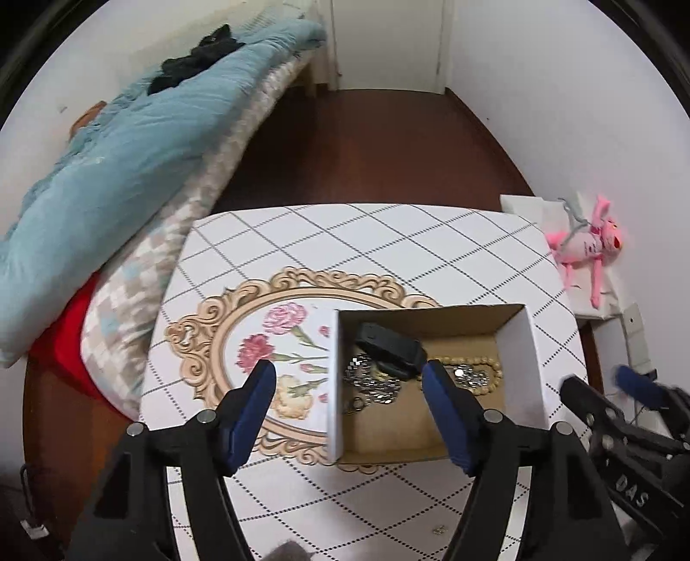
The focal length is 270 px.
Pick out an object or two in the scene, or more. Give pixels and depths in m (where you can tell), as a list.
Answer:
- pink plush toy (591,250)
- table (388,241): 0.324 m
- teal quilt (129,151)
- box (524,362): 0.195 m

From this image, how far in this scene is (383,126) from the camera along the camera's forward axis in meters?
1.27

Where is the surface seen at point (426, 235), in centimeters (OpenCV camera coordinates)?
(10.4, -7.4, 32.7)

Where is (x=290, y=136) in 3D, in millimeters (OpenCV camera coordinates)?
(-311, -862, 1256)

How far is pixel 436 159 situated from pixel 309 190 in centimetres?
63.1

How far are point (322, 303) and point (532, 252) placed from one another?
301 millimetres

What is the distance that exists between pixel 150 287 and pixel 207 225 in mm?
133

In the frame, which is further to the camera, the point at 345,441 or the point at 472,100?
the point at 472,100

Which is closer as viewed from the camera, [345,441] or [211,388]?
[345,441]

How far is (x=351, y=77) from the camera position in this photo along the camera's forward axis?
1.52m

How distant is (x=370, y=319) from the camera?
8.46 inches

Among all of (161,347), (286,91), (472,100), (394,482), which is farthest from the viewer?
(286,91)

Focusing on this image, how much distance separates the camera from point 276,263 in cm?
31.7

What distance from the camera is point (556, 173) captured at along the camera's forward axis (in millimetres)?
692

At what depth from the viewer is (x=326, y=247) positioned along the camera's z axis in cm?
32.4

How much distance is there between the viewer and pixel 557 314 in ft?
0.86

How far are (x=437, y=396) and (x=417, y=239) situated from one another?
10.29 inches

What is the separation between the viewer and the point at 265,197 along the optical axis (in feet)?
3.31
